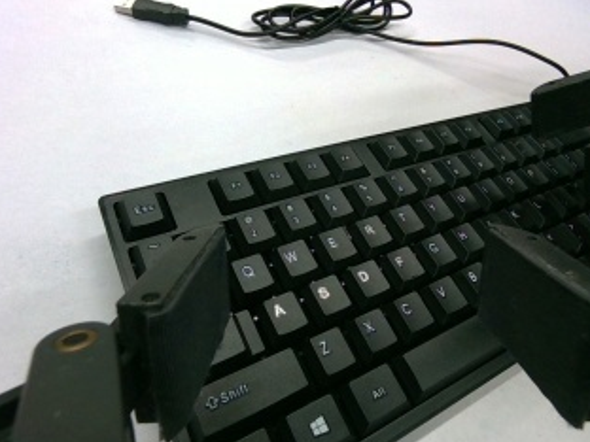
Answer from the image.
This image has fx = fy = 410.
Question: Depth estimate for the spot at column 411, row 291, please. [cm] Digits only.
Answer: 16.9

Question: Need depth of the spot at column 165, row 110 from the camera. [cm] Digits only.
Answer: 23.0

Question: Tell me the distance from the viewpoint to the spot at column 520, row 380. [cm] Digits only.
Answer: 17.0

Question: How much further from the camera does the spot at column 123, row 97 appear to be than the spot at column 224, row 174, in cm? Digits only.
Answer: 4.9

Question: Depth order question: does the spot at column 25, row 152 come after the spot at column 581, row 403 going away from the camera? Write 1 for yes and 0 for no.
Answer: 1

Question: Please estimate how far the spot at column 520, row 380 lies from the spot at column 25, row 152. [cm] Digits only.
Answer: 24.6

